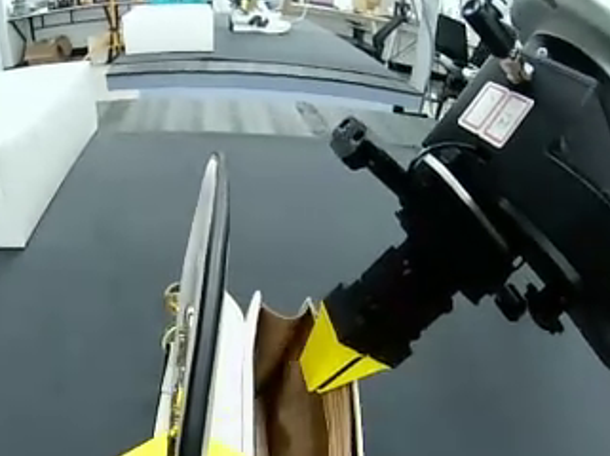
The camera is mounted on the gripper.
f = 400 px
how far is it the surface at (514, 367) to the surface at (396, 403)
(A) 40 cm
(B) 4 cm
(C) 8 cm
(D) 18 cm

D

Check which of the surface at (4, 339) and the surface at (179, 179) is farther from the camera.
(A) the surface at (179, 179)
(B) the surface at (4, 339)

A

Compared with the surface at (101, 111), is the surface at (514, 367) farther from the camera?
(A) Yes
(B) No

B

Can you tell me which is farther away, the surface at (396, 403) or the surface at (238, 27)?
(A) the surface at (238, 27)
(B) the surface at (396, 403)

A

